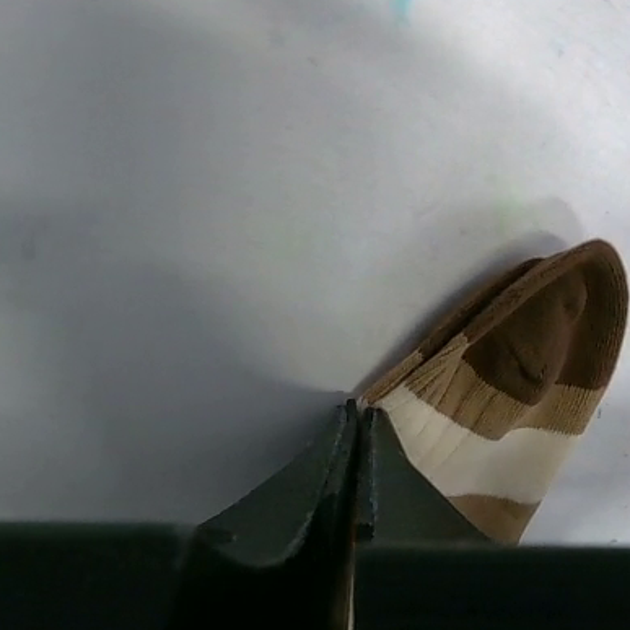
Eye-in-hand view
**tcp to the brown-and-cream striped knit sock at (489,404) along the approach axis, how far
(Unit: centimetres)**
2.2 centimetres from the fingertips.

